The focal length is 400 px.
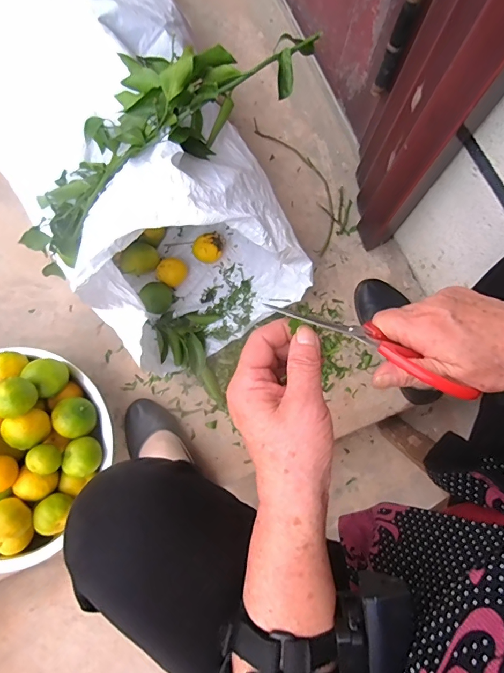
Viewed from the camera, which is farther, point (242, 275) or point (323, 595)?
point (242, 275)

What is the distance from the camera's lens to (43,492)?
59.6 centimetres

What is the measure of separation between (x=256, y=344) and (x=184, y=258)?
1.791 feet

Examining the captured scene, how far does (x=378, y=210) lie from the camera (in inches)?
28.55

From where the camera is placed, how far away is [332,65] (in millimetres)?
758

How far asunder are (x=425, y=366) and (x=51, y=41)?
68.7cm

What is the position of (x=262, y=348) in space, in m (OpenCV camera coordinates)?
(0.007, 0.008, 0.271)

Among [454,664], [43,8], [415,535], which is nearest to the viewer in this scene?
[454,664]

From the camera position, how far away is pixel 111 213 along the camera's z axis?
0.521 metres

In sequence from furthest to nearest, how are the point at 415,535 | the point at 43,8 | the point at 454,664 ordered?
the point at 43,8 → the point at 415,535 → the point at 454,664

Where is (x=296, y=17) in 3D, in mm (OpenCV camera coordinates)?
(92, -653, 819)

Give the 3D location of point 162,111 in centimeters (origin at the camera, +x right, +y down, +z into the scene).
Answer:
(-11.0, -27.5, 48.8)

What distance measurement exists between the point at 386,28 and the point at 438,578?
0.695 metres

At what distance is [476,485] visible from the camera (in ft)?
1.207

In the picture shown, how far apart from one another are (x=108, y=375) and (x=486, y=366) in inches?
25.22

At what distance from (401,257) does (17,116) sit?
70.6 cm

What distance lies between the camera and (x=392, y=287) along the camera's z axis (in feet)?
2.486

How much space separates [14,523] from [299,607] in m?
0.495

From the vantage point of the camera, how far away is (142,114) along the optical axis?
49.6 centimetres

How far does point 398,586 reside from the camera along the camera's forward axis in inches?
9.99

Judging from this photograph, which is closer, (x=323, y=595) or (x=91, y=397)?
(x=323, y=595)

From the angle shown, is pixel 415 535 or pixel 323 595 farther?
pixel 415 535

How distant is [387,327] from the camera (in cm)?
30.2
